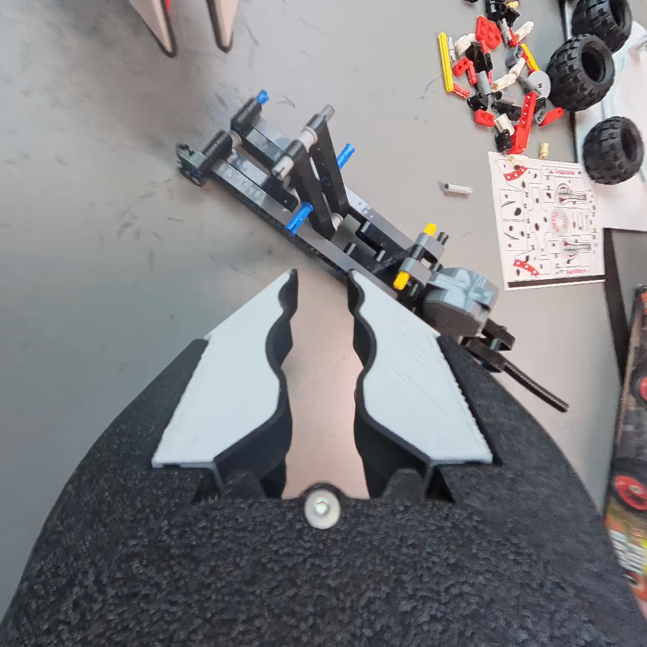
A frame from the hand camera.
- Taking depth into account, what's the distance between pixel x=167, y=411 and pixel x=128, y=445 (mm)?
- Around 10 mm.
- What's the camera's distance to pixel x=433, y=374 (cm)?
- Around 8.3 cm.
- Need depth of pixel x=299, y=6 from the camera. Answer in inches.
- Around 6.7 in.
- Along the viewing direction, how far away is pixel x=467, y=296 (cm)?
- Around 14.7 cm.
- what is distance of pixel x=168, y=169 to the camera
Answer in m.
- Around 0.146 m.
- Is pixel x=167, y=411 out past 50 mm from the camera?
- Yes.
